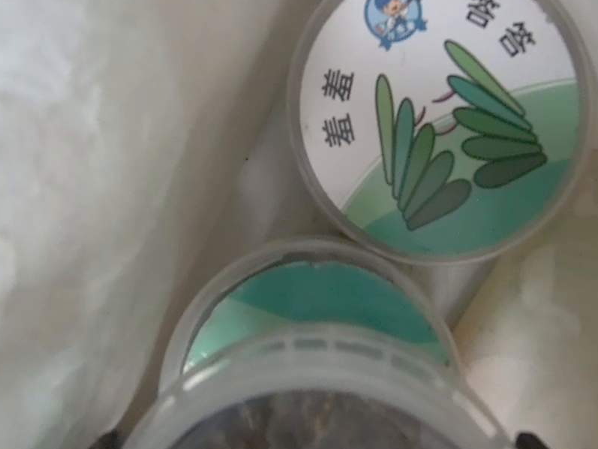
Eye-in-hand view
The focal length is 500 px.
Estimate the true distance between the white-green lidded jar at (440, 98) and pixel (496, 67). 16 millimetres.
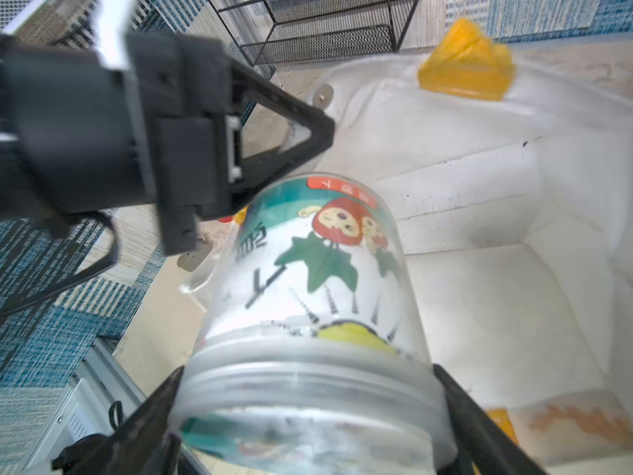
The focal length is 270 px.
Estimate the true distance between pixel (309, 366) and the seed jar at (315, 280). 26 millimetres.
